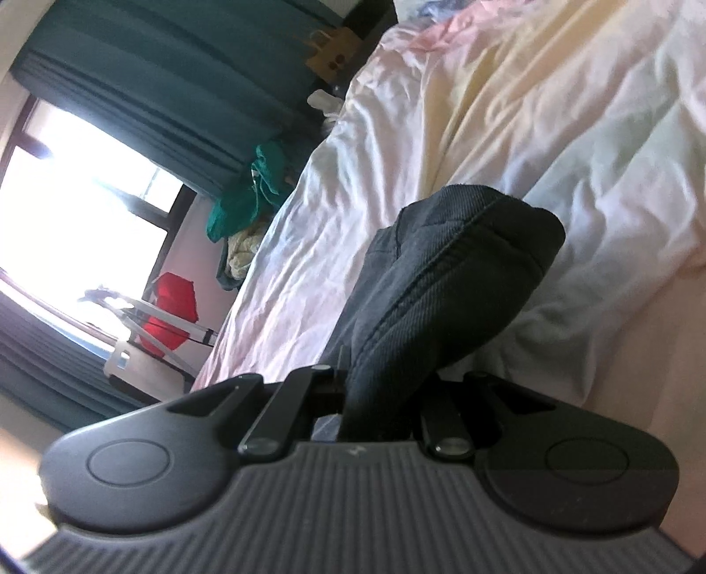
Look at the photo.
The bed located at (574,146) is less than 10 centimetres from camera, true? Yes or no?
no

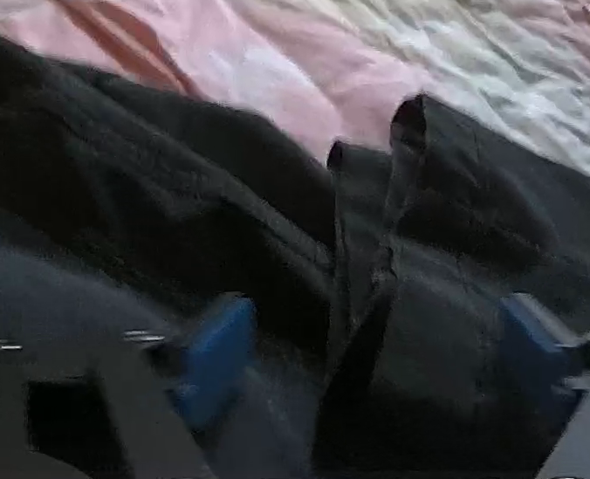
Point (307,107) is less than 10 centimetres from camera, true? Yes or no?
no

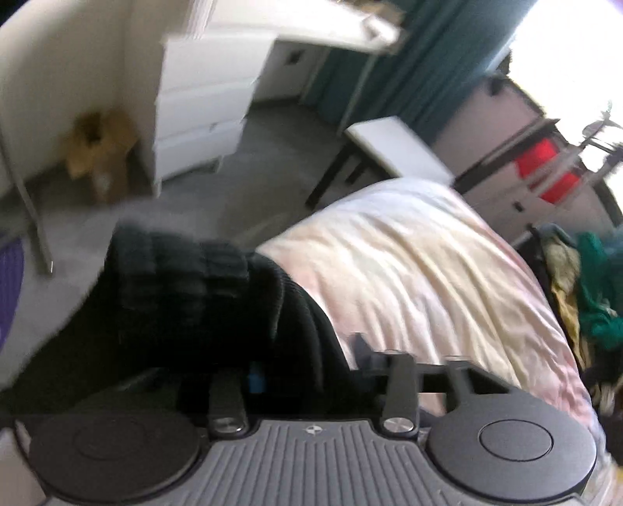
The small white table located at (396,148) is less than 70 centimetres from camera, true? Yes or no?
no

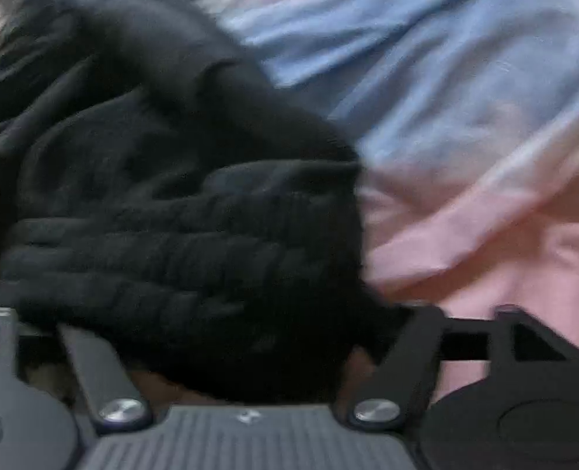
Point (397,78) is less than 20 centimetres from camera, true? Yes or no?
no

